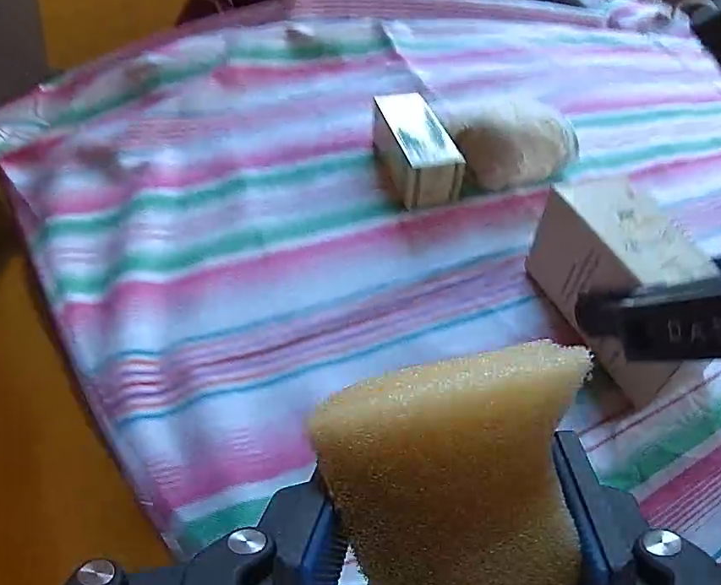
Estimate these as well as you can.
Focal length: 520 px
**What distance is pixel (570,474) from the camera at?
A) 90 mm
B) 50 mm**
A

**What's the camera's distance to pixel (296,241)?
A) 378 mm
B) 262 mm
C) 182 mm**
B

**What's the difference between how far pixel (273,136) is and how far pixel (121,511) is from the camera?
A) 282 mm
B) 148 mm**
B

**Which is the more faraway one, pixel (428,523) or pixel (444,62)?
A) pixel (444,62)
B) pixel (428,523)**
A

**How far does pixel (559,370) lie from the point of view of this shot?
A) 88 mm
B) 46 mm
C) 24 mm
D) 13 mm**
A

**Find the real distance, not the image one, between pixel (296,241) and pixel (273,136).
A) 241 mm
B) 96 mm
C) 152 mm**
B

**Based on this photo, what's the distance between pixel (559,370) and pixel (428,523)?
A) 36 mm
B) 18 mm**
A

